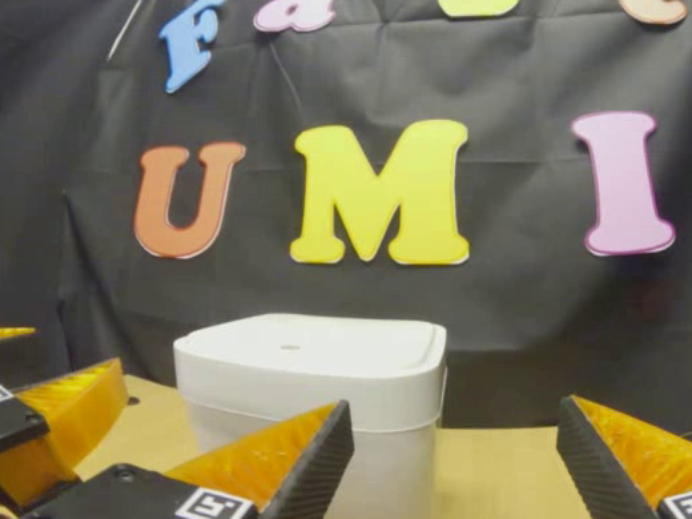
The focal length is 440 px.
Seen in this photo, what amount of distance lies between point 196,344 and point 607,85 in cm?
83.6

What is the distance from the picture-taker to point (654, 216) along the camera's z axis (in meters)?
0.588

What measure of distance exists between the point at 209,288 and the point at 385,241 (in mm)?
427

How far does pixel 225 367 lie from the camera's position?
0.288m

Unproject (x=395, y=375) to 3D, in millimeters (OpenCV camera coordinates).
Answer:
(29, 87, 268)

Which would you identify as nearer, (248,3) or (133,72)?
(248,3)

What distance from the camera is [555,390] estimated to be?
685 mm

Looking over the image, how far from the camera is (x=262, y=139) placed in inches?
36.45

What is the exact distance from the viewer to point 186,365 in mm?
298

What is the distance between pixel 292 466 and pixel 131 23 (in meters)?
1.612

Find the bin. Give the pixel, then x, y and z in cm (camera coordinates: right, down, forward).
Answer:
(318, 393), at (-2.2, 10.1, 27.2)

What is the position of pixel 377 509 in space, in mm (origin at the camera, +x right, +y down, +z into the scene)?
(8, 217, 273)

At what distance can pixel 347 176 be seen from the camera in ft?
2.754

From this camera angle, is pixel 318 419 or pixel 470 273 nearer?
pixel 318 419

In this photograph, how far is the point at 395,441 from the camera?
0.878 feet

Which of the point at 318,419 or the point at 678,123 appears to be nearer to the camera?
the point at 318,419

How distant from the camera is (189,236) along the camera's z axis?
3.168 feet

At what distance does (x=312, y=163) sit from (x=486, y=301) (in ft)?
1.550
